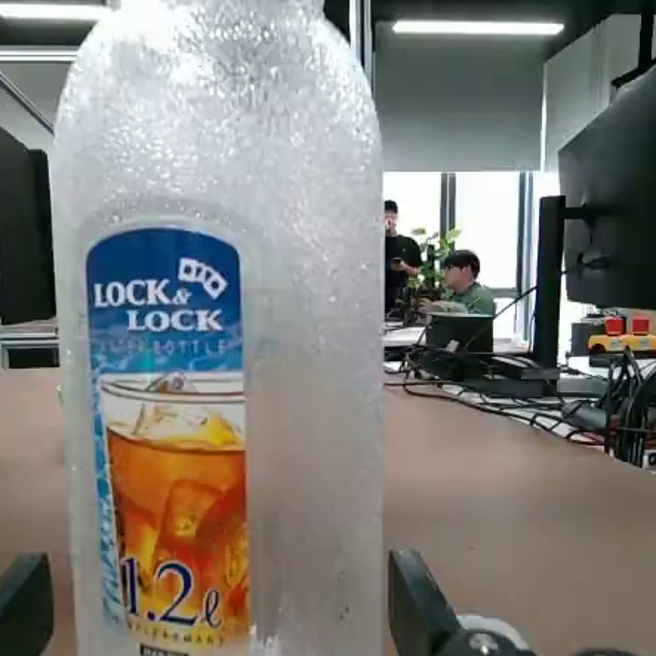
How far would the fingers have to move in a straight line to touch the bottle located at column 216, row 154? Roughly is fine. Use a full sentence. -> Right now, the bottle located at column 216, row 154 is 10 cm from the gripper tips.
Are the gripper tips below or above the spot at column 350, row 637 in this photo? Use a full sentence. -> In the photo, the gripper tips are above the spot at column 350, row 637.
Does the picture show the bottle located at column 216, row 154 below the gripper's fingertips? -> No.
